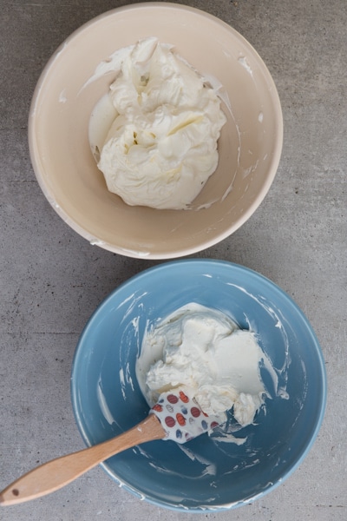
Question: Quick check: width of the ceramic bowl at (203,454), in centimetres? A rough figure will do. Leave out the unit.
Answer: 24

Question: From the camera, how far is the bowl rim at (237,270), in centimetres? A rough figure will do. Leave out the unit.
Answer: 68

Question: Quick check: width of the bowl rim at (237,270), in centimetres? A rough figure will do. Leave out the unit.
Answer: 23

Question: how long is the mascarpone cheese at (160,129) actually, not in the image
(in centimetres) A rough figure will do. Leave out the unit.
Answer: 16

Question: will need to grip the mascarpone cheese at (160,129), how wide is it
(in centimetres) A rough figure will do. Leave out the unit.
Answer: 11

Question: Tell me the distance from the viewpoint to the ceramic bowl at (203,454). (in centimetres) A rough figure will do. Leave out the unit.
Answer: 71

